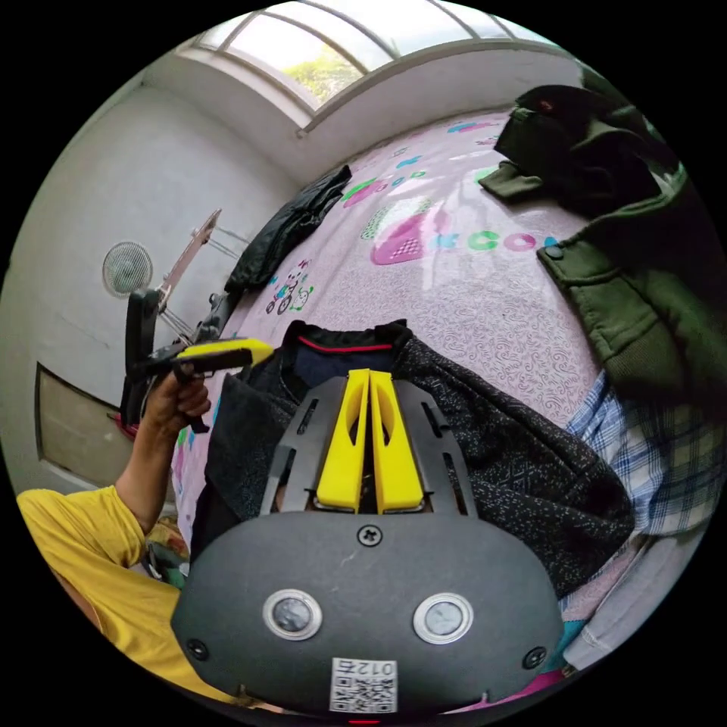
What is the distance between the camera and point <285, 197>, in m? Roughly 1.380 metres from the viewpoint.
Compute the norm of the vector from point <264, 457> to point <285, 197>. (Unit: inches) It comes to 79.6 inches.
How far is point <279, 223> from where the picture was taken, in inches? It's 22.6 inches away.
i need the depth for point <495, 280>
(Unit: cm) 17.1 centimetres or so.
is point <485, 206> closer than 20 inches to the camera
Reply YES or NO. YES
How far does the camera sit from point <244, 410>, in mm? Around 289 millimetres.
